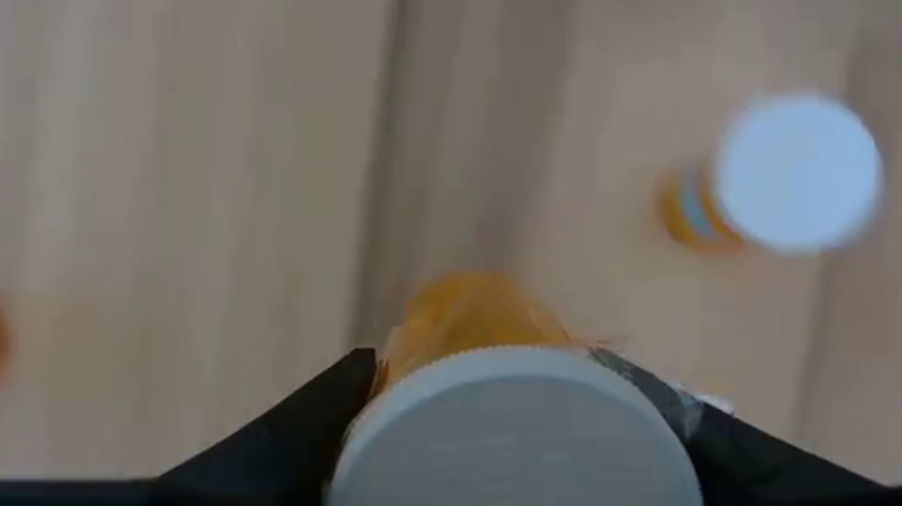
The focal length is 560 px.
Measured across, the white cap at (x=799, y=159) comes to 4.6 cm.
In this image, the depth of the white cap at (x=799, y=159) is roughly 16.2 cm.
